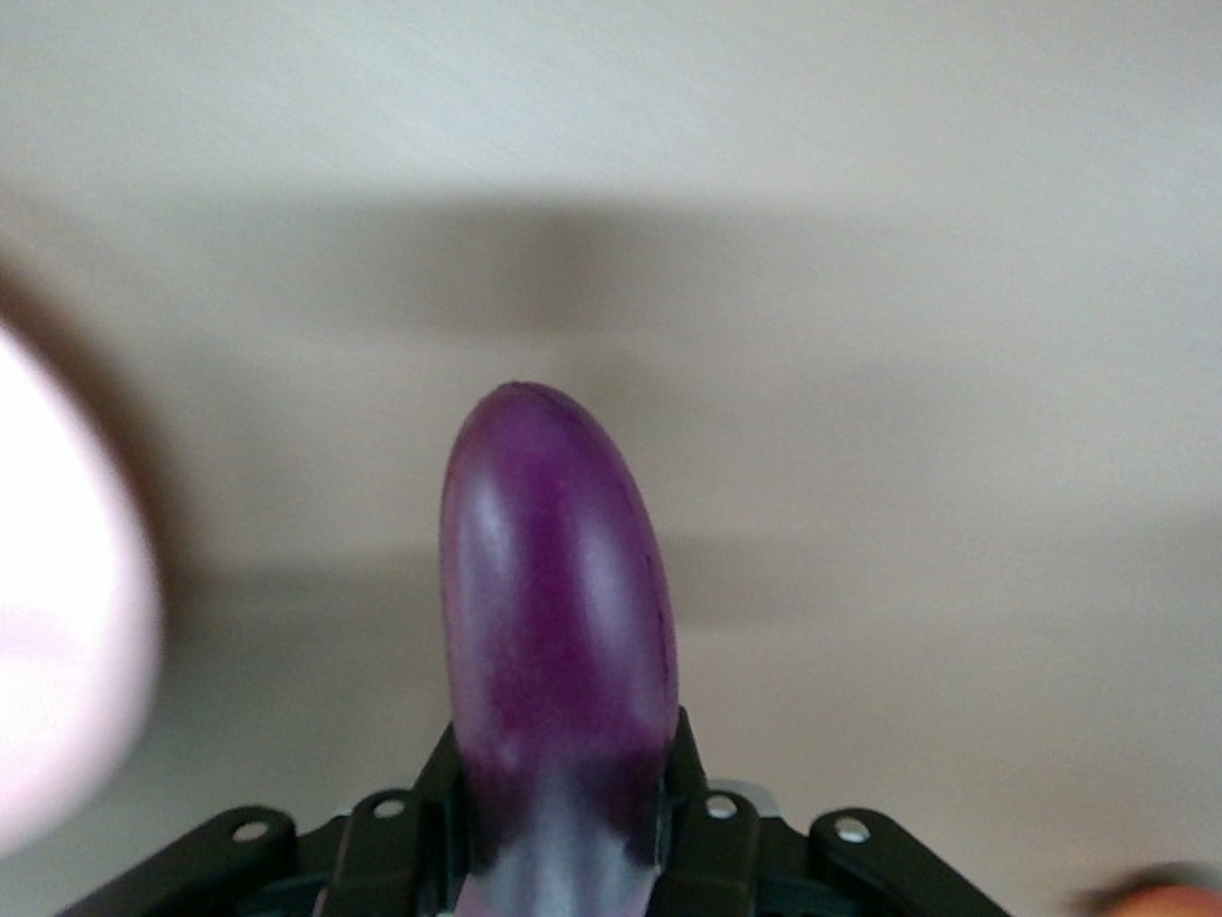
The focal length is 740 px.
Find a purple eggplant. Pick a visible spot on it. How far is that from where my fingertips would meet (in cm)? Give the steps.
Where the fingertips would meet: at (570, 746), depth ~ 16.4 cm
Purple eggplant: at (554, 581), depth ~ 10.6 cm
Forward = object depth - fingertip depth = 10.6 - 16.4 = -5.8 cm
Right of the fingertips ~ 0.1 cm
Down from the fingertips ~ -4.6 cm
Total distance = sqrt(forward**2 + right**2 + down**2) = sqrt((-5.8)**2 + 0.1**2 + (-4.6)**2) = 7.4 cm
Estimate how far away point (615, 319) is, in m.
0.196
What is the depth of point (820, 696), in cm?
25.0
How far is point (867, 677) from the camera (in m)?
0.249
